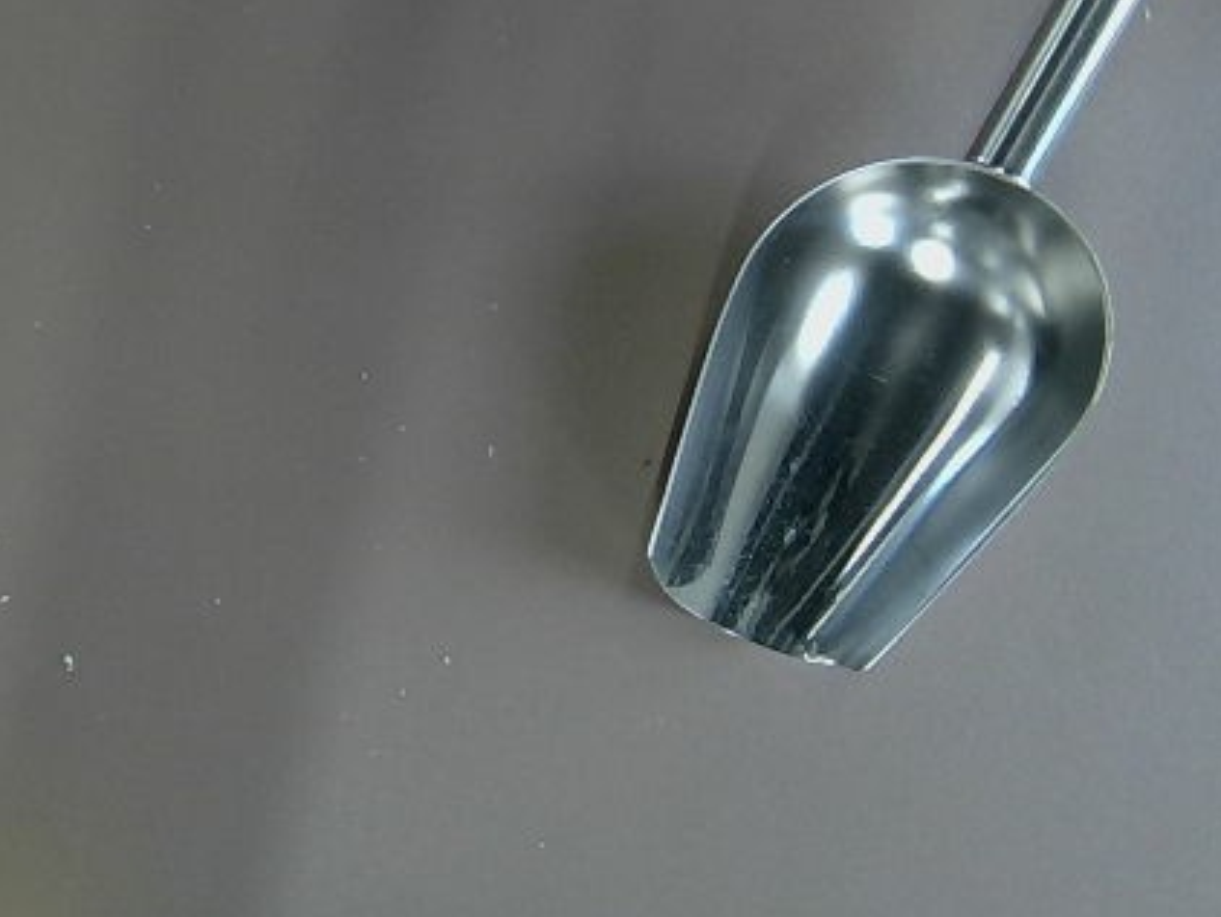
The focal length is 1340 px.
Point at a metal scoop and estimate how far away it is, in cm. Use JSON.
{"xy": [904, 363], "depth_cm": 36.1}
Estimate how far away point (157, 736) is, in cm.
40.1
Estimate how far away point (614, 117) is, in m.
0.39
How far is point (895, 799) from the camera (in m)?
0.39
